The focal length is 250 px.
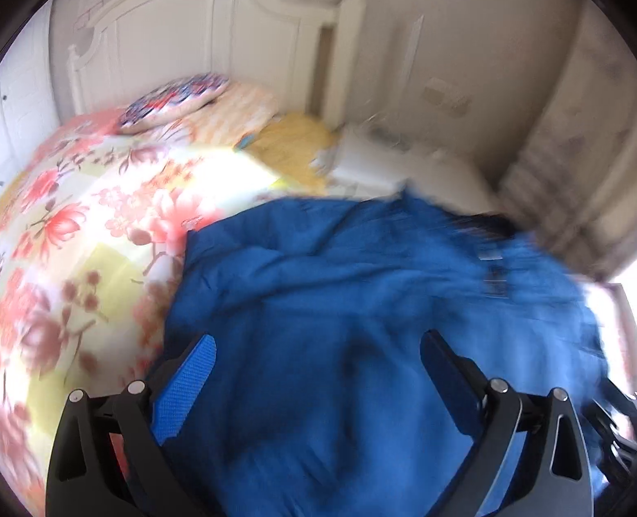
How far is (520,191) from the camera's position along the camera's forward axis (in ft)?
1.884

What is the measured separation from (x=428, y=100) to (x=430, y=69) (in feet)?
0.404

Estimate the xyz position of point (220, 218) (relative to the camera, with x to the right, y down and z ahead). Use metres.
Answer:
(-0.095, -0.039, 0.229)

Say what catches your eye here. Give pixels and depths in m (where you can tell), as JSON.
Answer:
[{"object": "large blue garment", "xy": [340, 289]}, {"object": "floral cover", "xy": [74, 224]}, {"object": "white headboard", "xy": [127, 40]}, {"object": "yellow cloth", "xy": [291, 146], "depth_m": 0.645}]

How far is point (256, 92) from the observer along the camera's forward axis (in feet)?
2.253

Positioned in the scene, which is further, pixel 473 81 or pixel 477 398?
pixel 473 81

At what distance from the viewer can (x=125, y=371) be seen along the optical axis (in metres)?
0.129

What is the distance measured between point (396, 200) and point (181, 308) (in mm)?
226

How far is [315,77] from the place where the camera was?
27.49 inches

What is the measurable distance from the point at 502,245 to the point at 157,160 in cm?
38.8

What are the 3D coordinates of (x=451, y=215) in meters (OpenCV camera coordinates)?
(0.154, -0.051, 0.262)

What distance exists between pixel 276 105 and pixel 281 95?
61mm

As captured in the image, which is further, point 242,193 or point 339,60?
point 339,60

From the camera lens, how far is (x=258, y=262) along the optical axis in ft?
0.536

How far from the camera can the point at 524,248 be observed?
0.754ft

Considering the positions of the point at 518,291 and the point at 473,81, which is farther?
the point at 473,81

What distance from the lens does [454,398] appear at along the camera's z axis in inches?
2.88

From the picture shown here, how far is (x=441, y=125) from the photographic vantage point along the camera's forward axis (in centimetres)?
75.8
